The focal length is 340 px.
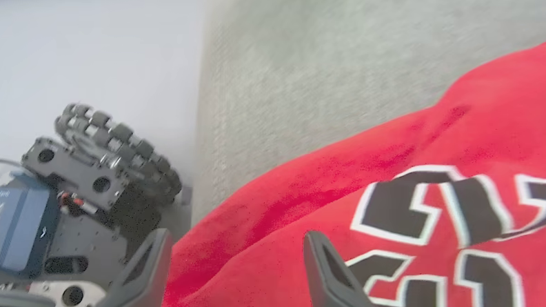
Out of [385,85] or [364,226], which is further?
[385,85]

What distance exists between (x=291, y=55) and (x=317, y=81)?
2.4 cm

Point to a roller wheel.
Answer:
[106, 144]

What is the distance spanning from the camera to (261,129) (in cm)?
19.2

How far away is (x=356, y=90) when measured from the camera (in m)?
0.197

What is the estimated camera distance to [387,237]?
140 millimetres

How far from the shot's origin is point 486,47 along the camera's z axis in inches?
7.91

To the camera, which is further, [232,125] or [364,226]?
[232,125]

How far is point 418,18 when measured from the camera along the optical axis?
0.214 meters

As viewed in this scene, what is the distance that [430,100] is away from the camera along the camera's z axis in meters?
0.191

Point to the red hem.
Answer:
(274, 223)

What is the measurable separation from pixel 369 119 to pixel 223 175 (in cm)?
8.3

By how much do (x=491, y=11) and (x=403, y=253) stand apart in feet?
0.515

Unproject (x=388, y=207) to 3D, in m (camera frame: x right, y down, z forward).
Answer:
(0.046, 0.022, 0.143)

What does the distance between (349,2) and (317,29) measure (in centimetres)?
2.8

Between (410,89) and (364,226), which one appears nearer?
(364,226)

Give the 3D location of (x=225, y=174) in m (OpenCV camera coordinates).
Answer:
(-0.027, 0.012, 0.185)

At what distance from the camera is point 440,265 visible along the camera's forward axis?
0.140 meters

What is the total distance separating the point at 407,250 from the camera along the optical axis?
13.9 cm
